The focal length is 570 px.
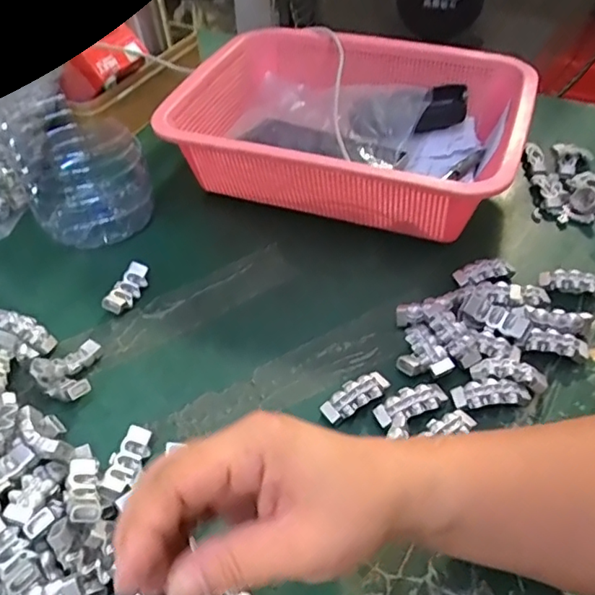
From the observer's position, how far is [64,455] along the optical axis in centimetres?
33.7

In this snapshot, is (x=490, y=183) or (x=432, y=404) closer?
(x=432, y=404)

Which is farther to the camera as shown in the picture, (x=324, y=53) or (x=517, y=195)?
(x=324, y=53)

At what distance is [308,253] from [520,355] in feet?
0.621

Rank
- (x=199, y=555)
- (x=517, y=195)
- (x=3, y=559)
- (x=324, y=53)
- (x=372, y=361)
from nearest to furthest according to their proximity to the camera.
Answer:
(x=199, y=555) → (x=3, y=559) → (x=372, y=361) → (x=517, y=195) → (x=324, y=53)

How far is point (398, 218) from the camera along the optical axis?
46.4cm

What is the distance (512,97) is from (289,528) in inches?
17.14

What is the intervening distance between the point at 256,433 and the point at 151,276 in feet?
0.886

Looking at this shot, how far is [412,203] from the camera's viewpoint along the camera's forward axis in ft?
1.437

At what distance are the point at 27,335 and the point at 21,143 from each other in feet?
0.550

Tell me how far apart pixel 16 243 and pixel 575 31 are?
2.215ft

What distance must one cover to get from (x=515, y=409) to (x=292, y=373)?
5.84 inches

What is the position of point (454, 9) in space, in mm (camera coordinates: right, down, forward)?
(174, -320, 630)

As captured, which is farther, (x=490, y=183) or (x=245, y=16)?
(x=245, y=16)

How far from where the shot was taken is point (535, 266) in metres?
0.459

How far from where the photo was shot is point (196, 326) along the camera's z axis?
0.429 meters

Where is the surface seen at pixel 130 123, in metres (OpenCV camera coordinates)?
(-0.179, -0.186, 0.607)

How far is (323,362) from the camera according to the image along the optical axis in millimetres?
404

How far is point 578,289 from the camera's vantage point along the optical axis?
42.9 centimetres

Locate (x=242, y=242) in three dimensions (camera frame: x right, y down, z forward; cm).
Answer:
(-4.7, -4.8, 49.4)

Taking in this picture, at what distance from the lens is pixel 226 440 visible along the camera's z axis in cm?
21.9

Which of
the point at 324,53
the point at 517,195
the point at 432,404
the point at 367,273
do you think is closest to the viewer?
the point at 432,404

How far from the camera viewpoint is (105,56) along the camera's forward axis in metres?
0.540
